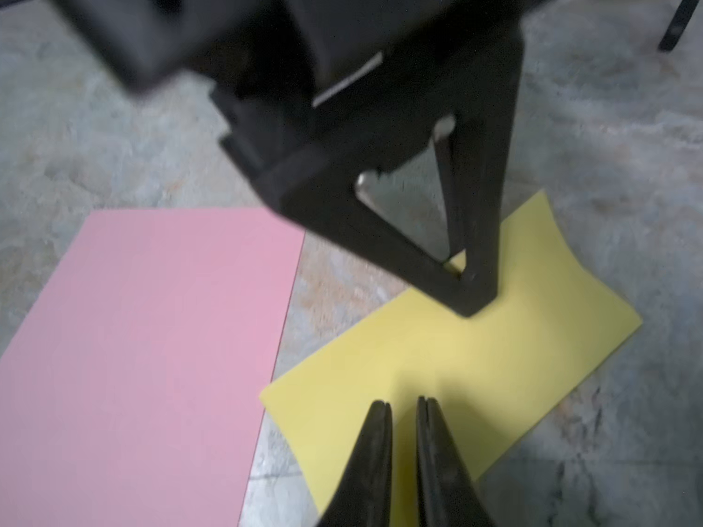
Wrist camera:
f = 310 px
Question: To tow the pink paper at <136, 355> closer to the centre of the photo, which side of it should the rope be tied to, right or left?
Answer: right

Question: If this photo were printed on thin paper and viewed from the back against a light, which side would the pink paper at <136, 355> be on, left or right?
Answer: right

